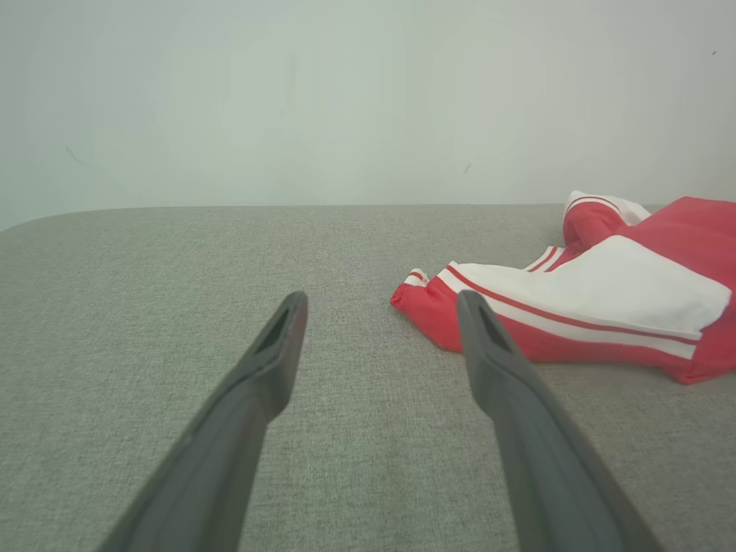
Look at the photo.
(1) How much distance separates the camera from the spot at pixel (x=392, y=123)?
A. 1102 mm B. 2142 mm C. 4162 mm D. 567 mm
Solution: D
(2) In this picture, how far from the camera is the spot at pixel (x=584, y=294)?
A. 219 mm B. 139 mm C. 541 mm D. 344 mm
Solution: A
(3) Between the spot at pixel (x=18, y=354) and the spot at pixel (x=78, y=414), which is further from where the shot was taken?
A. the spot at pixel (x=18, y=354) B. the spot at pixel (x=78, y=414)
Solution: A
(4) I need the actual distance from the spot at pixel (x=434, y=297) to the spot at pixel (x=9, y=380), not the on-screen one.
A. 789 mm B. 257 mm C. 450 mm
Solution: B
(5) how far away is the spot at pixel (x=434, y=297) from the camera in this shot
A. 236 mm B. 83 mm C. 140 mm D. 398 mm
Solution: A
(6) Under 300 mm from the camera, the spot at pixel (x=9, y=380)?
A. Yes B. No
Solution: A
